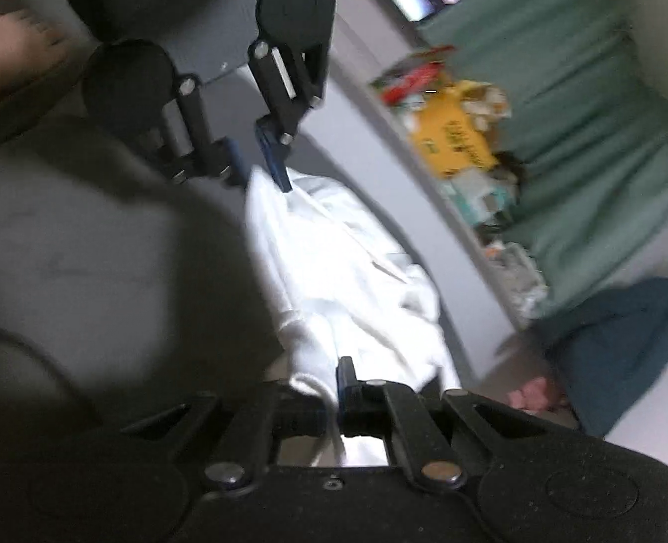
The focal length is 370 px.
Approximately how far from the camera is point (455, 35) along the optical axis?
1165 mm

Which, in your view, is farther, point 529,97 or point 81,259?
point 529,97

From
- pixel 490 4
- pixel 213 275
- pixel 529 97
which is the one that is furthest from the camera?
pixel 529 97

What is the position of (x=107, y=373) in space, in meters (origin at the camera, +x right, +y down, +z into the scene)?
(-0.103, 0.045, 0.141)

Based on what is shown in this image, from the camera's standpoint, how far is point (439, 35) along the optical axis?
115.8cm

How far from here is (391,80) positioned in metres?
1.131

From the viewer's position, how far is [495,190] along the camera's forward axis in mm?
1265

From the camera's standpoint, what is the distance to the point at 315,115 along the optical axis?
66.3 centimetres

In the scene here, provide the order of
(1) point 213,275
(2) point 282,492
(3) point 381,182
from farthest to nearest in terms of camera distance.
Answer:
1. (3) point 381,182
2. (1) point 213,275
3. (2) point 282,492

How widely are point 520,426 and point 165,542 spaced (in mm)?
74

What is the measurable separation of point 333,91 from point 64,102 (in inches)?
20.71

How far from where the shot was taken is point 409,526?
44mm

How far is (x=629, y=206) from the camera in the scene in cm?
117.9

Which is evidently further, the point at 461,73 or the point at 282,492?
the point at 461,73

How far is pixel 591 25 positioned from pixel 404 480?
1.974 m

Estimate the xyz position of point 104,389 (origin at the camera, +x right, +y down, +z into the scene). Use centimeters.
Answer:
(-10.2, 5.1, 13.6)

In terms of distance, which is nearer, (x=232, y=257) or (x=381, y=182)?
(x=232, y=257)

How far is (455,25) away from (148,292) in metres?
1.454

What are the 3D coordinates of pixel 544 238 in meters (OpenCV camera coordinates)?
(0.899, -0.145, 1.412)

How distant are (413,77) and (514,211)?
80.5 cm

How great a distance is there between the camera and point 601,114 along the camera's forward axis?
4.522ft

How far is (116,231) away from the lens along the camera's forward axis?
0.631 ft

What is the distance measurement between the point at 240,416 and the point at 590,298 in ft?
5.201
